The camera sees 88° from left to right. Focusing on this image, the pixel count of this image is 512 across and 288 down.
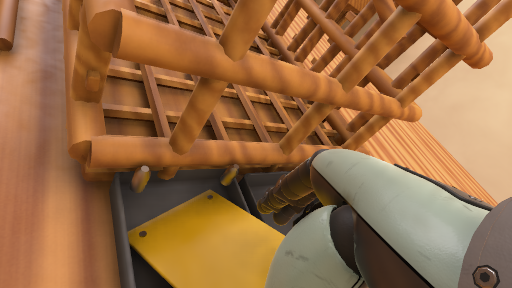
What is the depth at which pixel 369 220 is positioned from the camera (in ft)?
0.239

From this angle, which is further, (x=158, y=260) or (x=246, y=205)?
(x=246, y=205)

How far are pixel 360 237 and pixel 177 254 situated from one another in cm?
16.9

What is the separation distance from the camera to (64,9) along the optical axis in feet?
0.930

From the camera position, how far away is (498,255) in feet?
0.140

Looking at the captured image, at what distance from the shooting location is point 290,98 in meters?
0.508

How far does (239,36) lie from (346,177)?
110 millimetres

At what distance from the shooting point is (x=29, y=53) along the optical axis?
0.290 m

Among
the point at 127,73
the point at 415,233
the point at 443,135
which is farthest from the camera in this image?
the point at 443,135

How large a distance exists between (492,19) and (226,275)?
13.94 inches

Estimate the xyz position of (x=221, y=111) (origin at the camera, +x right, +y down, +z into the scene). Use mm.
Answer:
(-47, -44, 361)

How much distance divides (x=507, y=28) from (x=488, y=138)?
0.812 m

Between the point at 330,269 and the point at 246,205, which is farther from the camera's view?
the point at 246,205

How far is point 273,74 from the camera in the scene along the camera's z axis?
0.640 ft

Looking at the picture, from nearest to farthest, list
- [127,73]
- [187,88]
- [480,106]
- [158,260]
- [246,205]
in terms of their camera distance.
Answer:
1. [158,260]
2. [246,205]
3. [127,73]
4. [187,88]
5. [480,106]

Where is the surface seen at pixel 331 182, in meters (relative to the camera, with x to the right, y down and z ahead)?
(0.029, 0.015, 0.102)

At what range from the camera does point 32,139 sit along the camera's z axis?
0.760 feet

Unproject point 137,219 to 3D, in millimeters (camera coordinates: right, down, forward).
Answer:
(-103, 65, 230)

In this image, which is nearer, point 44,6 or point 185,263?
point 185,263

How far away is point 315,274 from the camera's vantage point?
3.23 inches

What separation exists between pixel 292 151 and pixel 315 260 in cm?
23.5

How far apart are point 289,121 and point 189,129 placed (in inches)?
8.62

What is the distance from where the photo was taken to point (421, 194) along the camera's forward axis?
0.070 meters
